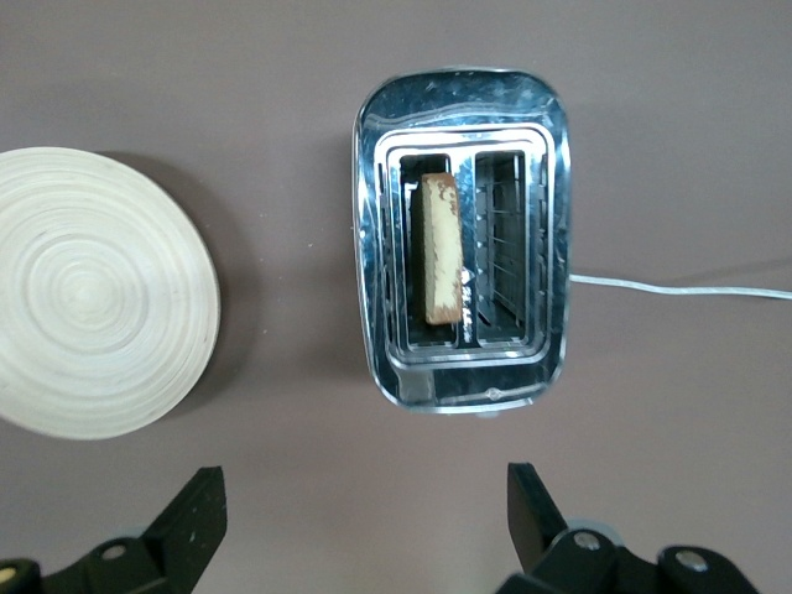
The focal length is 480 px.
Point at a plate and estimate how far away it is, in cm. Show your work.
Location: (111, 293)
Edges: (110, 159), (110, 436)
Size in the image = 436 − 159 = 277 px
True size ≈ 29.0 cm
Distance from the camera = focal length × true size / size in the image = 480 × 29.0 / 277 = 50.3 cm
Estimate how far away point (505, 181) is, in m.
0.386
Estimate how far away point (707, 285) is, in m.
0.534
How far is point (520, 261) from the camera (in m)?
0.370
